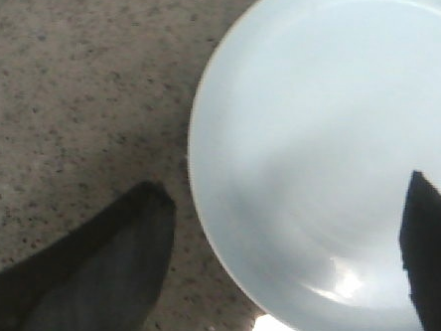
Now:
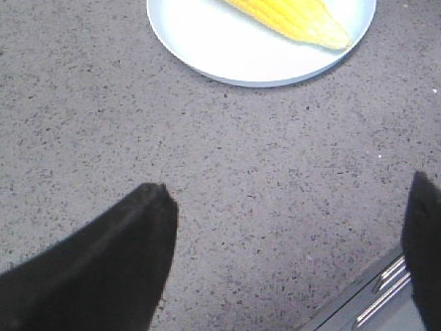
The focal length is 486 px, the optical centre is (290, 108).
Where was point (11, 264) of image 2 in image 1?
out of view
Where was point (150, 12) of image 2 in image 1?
[199, 179]
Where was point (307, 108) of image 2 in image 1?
out of view
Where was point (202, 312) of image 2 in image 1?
out of view
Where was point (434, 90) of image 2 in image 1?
out of view
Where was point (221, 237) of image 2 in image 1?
out of view
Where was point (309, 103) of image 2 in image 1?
out of view
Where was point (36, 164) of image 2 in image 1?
out of view
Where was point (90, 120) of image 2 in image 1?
out of view
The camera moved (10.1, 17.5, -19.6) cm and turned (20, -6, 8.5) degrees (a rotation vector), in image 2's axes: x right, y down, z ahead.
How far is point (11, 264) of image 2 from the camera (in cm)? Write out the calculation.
Match in image 1: out of view, so can't triangulate
Estimated depth ≈ 29.3 cm
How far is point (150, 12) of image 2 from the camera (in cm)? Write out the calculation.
Match in image 1: (199, 179)
Lens distortion: small
Without the rotation = (199, 179) rotated by (-20, 6, -8.5) degrees = (269, 378)
Disparity in y = 378 - 12 = 366 px
Pixels from centre = 378 - 108 = 270 px
Depth = (focal length * move down - pixels from centre * move ahead) / disparity = (486 * 17.5 - 270 * (-19.6)) / 366 = (8505 - (-5292)) / 366 = 13797 / 366 = 37.7 cm
